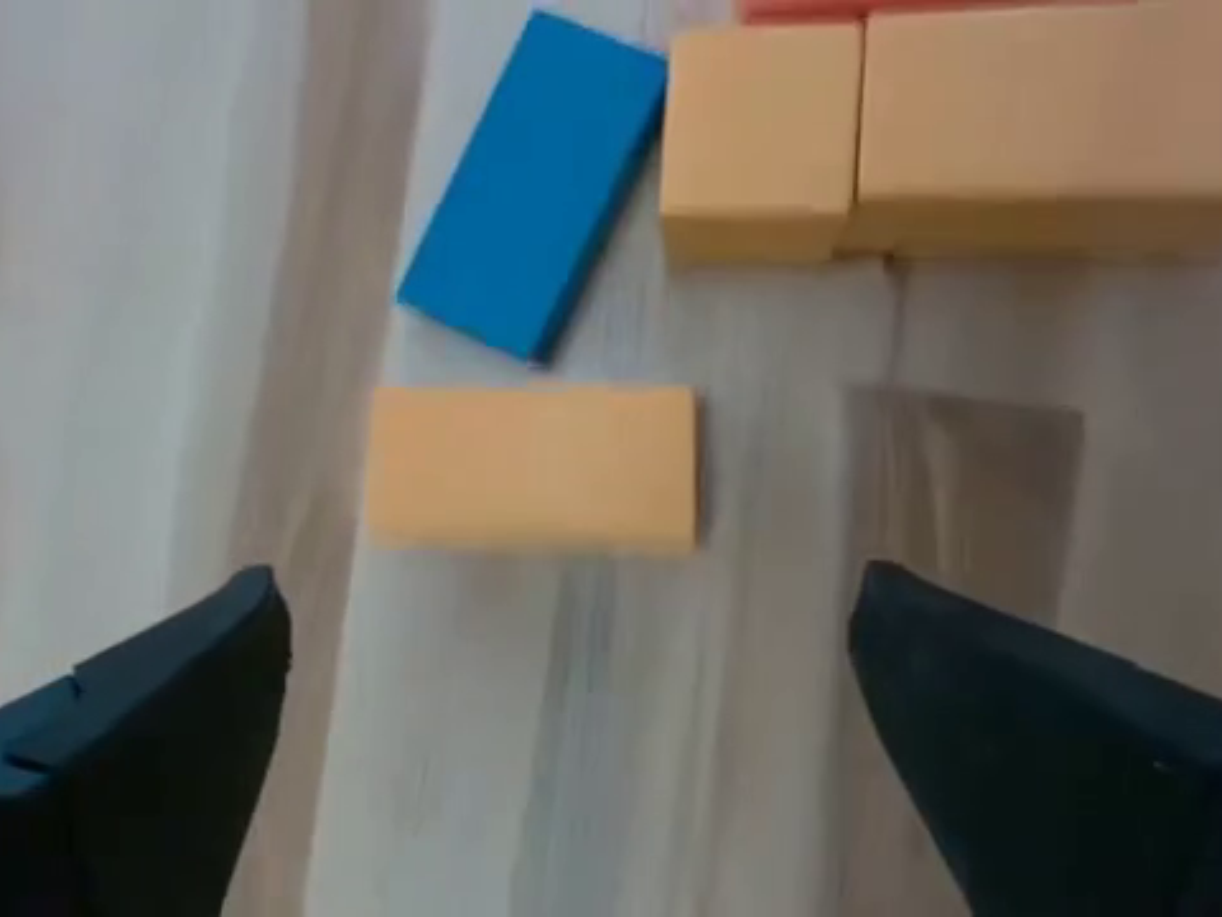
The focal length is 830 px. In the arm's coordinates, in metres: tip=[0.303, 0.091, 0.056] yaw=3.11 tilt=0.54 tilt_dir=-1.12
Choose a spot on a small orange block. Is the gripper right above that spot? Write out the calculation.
Small orange block: pixel (535, 464)
Spot straight below the gripper: (617, 596)
Gap right in the picture ≈ -0.010 m
Gap up in the picture ≈ 0.023 m
Picture right, in the arm's axes = (cos(yaw), sin(yaw)) = (cos(3.11), sin(3.11)) = (-1.000, 0.032)
Picture up, in the arm's axes = (-sin(yaw), cos(yaw)) = (-0.032, -1.000)
Move = gap right * picture right + gap up * picture up = -0.010 * (-1.000, 0.032) + 0.023 * (-0.032, -1.000) = (0.009, -0.023) m
Goal = tip + move = (0.303, 0.091) + (0.009, -0.023) = (0.312, 0.068) m
Distance to move = sqrt(0.009^2 + (-0.023)^2) = 0.025 m
Lined up (within 0.02 m)? 0.025 >= 0.02, so no
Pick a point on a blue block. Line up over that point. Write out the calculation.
Blue block: pixel (535, 184)
Spot straight below the gripper: (617, 596)
Gap right in the picture ≈ -0.009 m
Gap up in the picture ≈ 0.073 m
Picture right, in the arm's axes = (cos(yaw), sin(yaw)) = (cos(3.11), sin(3.11)) = (-1.000, 0.032)
Picture up, in the arm's axes = (-sin(yaw), cos(yaw)) = (-0.032, -1.000)
Move = gap right * picture right + gap up * picture up = -0.009 * (-1.000, 0.032) + 0.073 * (-0.032, -1.000) = (0.007, -0.073) m
Goal = tip + move = (0.303, 0.091) + (0.007, -0.073) = (0.310, 0.018) m
Distance to move = sqrt(0.007^2 + (-0.073)^2) = 0.073 m
Lined up before the move (within 0.02 m)? 0.073 >= 0.02, so no
